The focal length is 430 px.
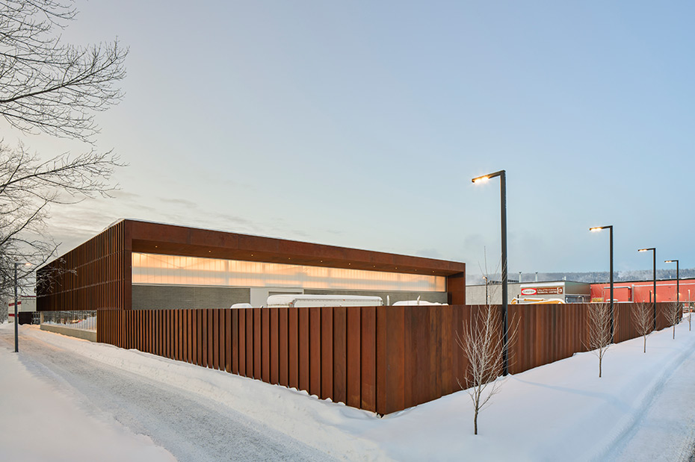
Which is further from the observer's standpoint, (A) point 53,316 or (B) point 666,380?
(A) point 53,316

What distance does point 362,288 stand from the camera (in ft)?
152

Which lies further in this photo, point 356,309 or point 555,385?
point 555,385

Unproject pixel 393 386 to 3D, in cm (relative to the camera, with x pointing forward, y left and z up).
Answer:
(894, -97, -327)

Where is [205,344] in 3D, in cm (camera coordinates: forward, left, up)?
(1562, 520, -417)

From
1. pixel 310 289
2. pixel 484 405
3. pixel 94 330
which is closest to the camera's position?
pixel 484 405

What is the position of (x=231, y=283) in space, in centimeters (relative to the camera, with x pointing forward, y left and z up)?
(3562, 974, -445)

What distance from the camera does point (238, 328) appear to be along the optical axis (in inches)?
547

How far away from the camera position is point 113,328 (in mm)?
26000

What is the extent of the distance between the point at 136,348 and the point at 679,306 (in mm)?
46351

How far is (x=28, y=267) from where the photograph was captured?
32.8 feet

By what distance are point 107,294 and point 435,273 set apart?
36.5m

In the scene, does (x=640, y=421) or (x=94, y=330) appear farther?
(x=94, y=330)

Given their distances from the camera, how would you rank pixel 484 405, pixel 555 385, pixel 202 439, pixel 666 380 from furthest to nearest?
1. pixel 666 380
2. pixel 555 385
3. pixel 484 405
4. pixel 202 439

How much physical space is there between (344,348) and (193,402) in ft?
14.2

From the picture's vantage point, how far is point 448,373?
416 inches

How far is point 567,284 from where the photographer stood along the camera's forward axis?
213ft

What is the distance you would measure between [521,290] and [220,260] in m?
52.5

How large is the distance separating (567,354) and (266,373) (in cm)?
1222

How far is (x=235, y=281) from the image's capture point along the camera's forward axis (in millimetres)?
35938

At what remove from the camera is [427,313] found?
9984mm

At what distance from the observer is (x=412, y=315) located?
9.56 m

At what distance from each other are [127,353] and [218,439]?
13.9 m
